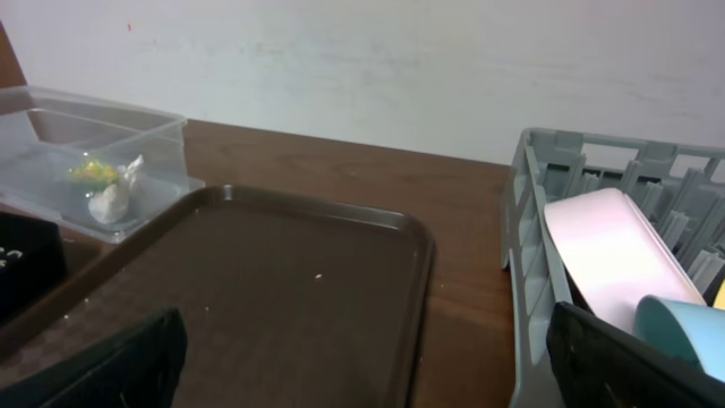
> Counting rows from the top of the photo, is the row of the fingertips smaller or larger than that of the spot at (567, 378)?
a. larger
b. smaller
b
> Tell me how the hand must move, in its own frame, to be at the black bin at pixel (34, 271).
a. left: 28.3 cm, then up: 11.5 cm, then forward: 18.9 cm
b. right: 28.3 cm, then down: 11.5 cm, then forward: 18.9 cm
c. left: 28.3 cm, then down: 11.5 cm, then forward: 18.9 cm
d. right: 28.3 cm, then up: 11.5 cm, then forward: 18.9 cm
c
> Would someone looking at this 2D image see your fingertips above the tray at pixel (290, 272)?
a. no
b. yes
a
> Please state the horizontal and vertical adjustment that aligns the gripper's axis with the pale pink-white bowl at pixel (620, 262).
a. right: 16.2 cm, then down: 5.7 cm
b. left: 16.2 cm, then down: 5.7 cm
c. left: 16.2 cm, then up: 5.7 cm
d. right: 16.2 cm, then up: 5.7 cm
a
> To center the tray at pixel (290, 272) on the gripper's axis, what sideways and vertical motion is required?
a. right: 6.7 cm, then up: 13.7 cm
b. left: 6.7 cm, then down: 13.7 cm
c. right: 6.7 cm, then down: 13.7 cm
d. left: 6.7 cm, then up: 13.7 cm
b
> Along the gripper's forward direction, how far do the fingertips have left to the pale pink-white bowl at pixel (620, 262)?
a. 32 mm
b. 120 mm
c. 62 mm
b
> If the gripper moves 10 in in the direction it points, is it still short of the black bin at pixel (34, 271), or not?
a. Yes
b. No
b
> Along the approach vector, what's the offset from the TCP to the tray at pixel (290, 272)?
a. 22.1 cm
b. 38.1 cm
a
